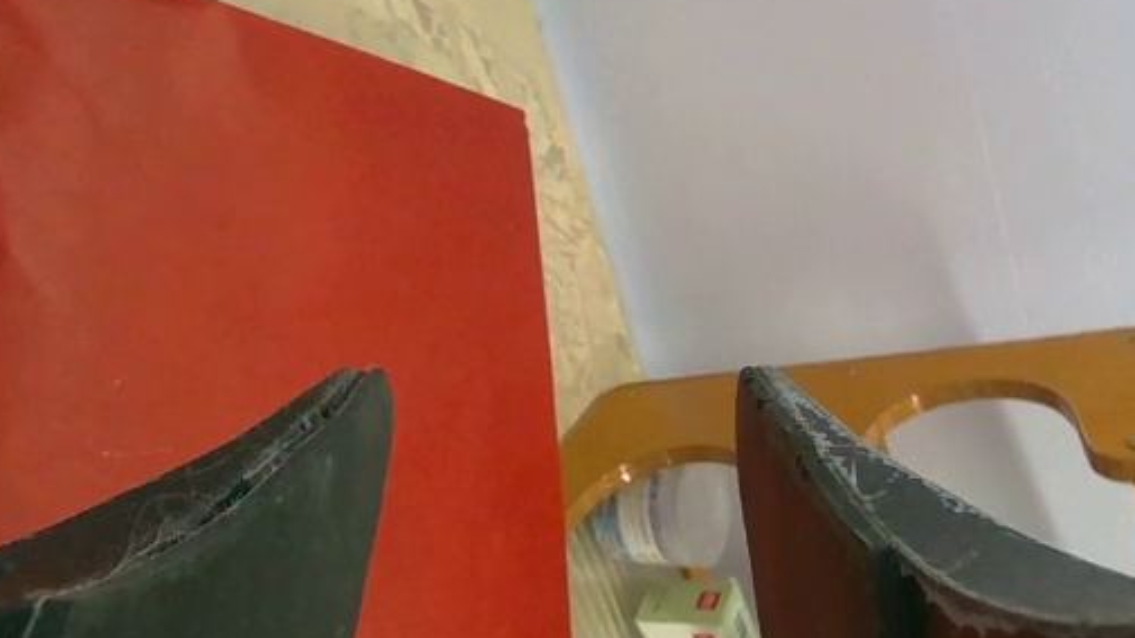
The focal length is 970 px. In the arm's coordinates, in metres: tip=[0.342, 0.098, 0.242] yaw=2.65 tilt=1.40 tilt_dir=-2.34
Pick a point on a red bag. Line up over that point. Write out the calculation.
Red bag: pixel (149, 207)
Going straight down, the gripper lands at: (28, 462)
Offset right in the image ≈ 0.016 m
Offset up in the image ≈ 0.070 m
Image right, in the arm's axes = (cos(yaw), sin(yaw)) = (cos(2.65), sin(2.65)) = (-0.882, 0.472)
Image up, in the arm's axes = (-sin(yaw), cos(yaw)) = (-0.472, -0.882)
Move = offset right * image right + offset up * image up = 0.016 * (-0.882, 0.472) + 0.070 * (-0.472, -0.882) = (-0.047, -0.054) m
Target = tip + move = (0.342, 0.098) + (-0.047, -0.054) = (0.295, 0.044) m
Distance to move = sqrt((-0.047)^2 + (-0.054)^2) = 0.072 m
Lined up to begin with (within 0.02 m)? 0.072 >= 0.02, so no
